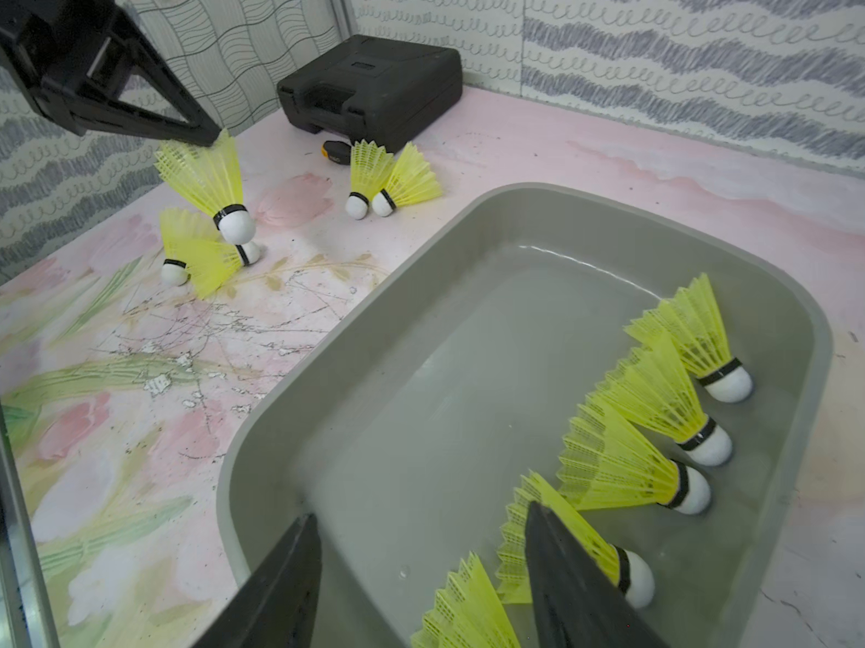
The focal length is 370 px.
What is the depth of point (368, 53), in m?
0.568
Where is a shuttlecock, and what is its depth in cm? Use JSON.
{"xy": [686, 316], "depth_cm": 24.6}
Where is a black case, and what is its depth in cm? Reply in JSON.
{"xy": [379, 87], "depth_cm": 49.5}
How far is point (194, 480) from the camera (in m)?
0.296
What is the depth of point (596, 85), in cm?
49.5
